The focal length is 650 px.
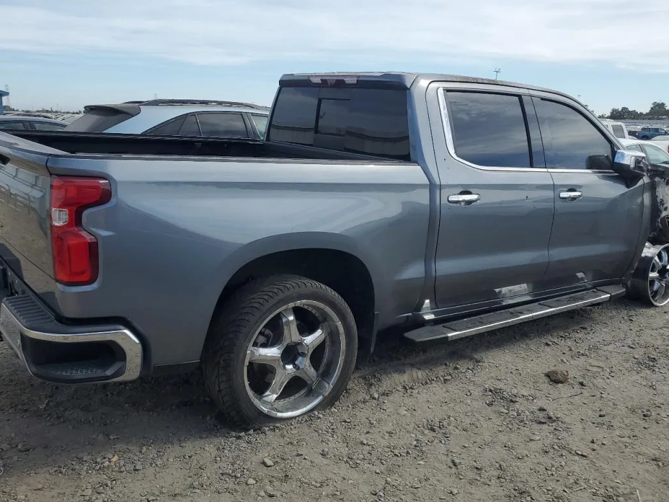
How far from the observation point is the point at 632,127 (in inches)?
1900

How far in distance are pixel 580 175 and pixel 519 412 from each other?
1.93 m

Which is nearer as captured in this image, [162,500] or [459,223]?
[162,500]

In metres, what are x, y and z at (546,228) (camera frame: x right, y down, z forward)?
(1.46, -0.16, 4.45)

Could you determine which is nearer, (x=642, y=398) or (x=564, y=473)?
(x=564, y=473)

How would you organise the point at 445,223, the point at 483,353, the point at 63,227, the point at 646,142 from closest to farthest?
the point at 63,227 → the point at 445,223 → the point at 483,353 → the point at 646,142

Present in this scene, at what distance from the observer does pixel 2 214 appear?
11.5 feet

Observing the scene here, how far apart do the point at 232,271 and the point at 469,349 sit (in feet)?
7.36

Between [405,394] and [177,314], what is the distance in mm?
1582

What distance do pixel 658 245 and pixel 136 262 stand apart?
15.6 ft

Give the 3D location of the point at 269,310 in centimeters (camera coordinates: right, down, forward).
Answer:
(-32, 29, 323)

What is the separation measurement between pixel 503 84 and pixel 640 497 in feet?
8.83

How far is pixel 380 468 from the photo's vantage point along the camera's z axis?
3.12 m

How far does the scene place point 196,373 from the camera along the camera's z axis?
4.13 metres

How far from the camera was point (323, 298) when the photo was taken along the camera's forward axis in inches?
135

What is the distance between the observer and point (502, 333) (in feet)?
16.6

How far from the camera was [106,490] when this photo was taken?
2.92 m

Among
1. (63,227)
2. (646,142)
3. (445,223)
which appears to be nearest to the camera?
(63,227)

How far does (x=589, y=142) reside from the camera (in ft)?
16.2

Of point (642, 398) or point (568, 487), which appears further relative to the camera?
point (642, 398)

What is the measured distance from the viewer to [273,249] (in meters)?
3.20

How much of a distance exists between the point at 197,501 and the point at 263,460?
410 millimetres

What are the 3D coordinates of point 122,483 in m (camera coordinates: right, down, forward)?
(-0.95, 1.04, 2.98)
